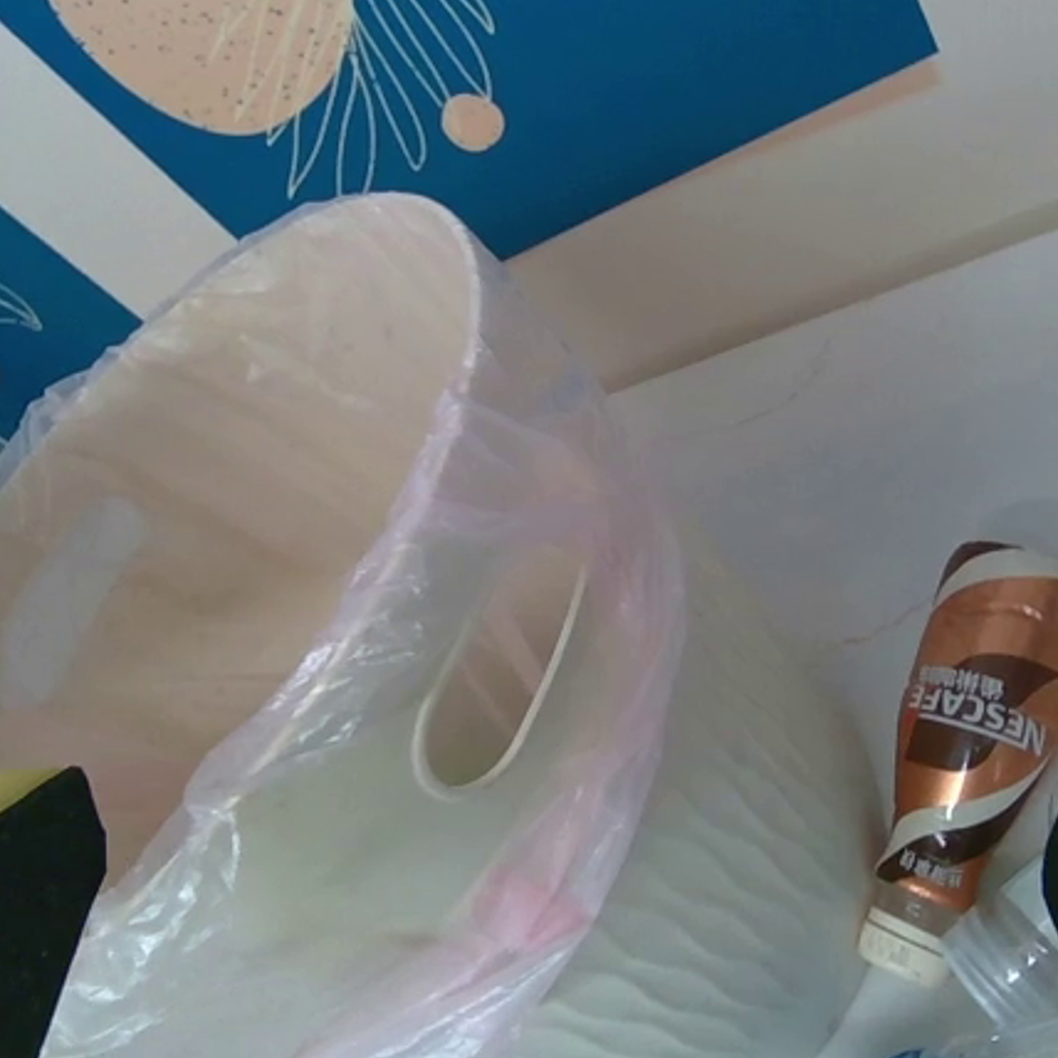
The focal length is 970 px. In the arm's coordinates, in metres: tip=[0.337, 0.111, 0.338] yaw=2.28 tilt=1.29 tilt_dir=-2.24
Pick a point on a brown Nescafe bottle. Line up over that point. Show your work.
Brown Nescafe bottle: at (982, 732)
Going straight down, the gripper lands: below the picture
Error right in the picture: about -0.005 m
Error up in the picture: about 0.136 m
Picture right, in the arm's axes = (cos(yaw), sin(yaw)) = (cos(2.28), sin(2.28)) = (-0.651, 0.759)
Picture up, in the arm's axes = (-sin(yaw), cos(yaw)) = (-0.759, -0.651)
Move = error right * picture right + error up * picture up = -0.005 * (-0.651, 0.759) + 0.136 * (-0.759, -0.651) = (-0.100, -0.092) m
Target = tip + move = (0.337, 0.111) + (-0.100, -0.092) = (0.237, 0.019) m
Distance to move = sqrt((-0.100)^2 + (-0.092)^2) = 0.136 m
Lined up before moving (within 0.02 m)? 0.136 >= 0.02, so no
